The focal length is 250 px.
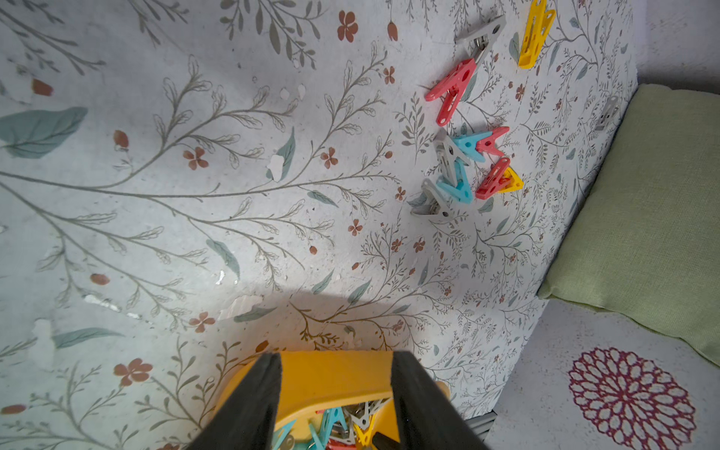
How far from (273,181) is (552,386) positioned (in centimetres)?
79.9

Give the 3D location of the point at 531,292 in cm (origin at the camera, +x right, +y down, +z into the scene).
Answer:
(39.4, 13.4, 52.1)

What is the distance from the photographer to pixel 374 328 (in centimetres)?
27.4

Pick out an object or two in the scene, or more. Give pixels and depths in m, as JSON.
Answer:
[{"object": "single grey peg", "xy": [608, 113], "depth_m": 0.425}]

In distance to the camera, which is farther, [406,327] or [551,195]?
[551,195]

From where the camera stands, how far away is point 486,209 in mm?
327

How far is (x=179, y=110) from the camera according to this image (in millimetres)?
132

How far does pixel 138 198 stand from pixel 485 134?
293 mm

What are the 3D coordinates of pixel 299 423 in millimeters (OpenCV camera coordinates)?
(-41, 183, 246)

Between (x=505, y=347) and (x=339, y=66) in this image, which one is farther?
(x=505, y=347)

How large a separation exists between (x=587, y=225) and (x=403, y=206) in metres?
0.469

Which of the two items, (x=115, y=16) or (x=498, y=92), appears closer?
(x=115, y=16)

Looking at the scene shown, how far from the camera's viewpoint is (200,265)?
0.527ft

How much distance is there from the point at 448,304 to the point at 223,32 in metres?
0.361

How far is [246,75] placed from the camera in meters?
0.144

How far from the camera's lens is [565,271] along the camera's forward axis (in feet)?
1.619

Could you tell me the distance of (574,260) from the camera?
48.4 centimetres

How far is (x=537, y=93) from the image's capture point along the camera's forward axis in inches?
12.16
